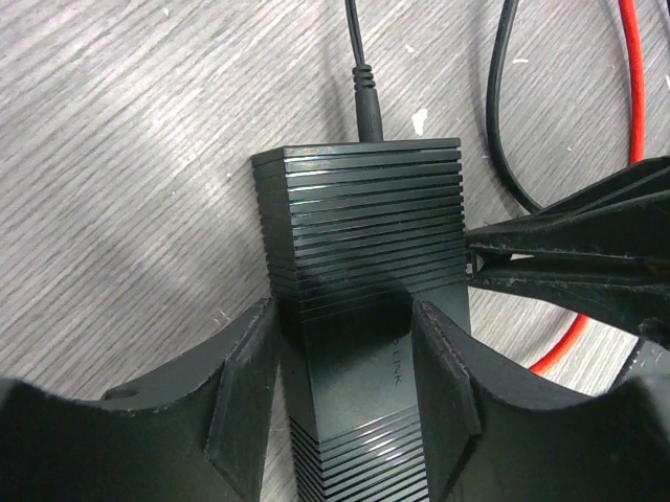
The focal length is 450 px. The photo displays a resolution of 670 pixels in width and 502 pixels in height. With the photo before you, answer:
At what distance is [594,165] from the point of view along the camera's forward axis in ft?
0.754

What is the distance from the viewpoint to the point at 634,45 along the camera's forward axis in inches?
9.12

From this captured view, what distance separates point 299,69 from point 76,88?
67mm

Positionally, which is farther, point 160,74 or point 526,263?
point 526,263

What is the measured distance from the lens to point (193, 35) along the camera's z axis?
0.138 m

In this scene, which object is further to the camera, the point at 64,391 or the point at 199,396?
the point at 64,391

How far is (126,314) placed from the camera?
135 mm

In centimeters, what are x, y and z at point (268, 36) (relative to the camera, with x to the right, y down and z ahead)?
(-2.2, -7.0, 14.9)

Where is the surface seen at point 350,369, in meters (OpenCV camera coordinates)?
(0.005, 0.037, 0.140)

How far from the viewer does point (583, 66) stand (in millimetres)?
221

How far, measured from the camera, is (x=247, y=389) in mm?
101

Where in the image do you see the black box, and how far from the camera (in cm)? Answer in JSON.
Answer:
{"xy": [359, 209], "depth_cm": 13.8}

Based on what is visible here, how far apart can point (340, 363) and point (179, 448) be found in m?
0.080

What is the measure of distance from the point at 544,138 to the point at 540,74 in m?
0.029

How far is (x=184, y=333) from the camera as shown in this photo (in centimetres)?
14.3

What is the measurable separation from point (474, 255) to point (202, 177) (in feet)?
0.348

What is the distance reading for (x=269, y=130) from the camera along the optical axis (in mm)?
151

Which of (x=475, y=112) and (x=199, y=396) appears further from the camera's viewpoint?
(x=475, y=112)
